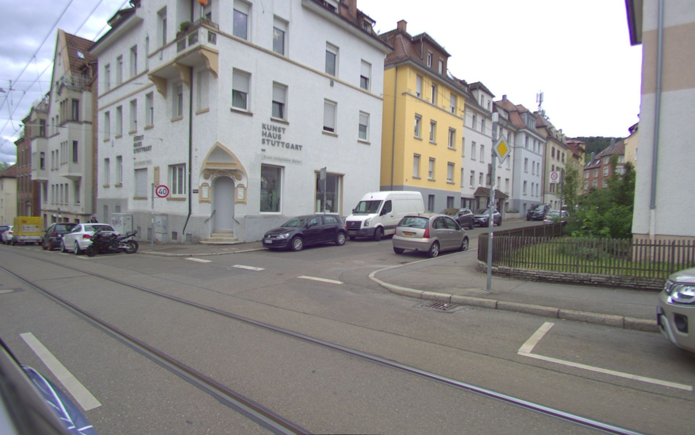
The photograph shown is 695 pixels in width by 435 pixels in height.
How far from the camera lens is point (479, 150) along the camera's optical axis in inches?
1564

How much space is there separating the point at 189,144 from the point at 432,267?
13.4 metres

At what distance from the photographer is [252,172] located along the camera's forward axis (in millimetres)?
17300

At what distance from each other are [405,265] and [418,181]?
60.9 feet

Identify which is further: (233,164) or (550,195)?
(550,195)

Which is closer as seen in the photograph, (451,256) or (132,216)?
(451,256)

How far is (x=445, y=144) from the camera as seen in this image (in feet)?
104

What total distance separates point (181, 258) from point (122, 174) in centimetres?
1422

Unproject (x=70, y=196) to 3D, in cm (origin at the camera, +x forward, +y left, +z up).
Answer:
(3174, 2385, 167)

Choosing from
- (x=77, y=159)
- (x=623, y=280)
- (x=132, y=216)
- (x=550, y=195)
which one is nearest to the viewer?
(x=623, y=280)

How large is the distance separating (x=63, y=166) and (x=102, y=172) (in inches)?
281

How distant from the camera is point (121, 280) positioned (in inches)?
364

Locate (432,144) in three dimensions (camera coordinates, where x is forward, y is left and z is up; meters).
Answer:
(30.07, -7.55, 5.78)

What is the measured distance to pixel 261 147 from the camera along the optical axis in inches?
693

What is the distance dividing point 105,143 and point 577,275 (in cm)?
2895

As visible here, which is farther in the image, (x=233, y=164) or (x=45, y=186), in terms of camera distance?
(x=45, y=186)

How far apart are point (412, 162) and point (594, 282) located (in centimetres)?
2150

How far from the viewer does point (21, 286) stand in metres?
8.53

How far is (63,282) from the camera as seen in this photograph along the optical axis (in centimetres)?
897

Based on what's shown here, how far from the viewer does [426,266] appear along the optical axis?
34.4ft

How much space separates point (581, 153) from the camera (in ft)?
253

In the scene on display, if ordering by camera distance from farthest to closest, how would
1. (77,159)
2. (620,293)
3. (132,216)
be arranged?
1. (77,159)
2. (132,216)
3. (620,293)

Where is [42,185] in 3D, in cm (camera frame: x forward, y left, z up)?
(3783, 3143, 313)
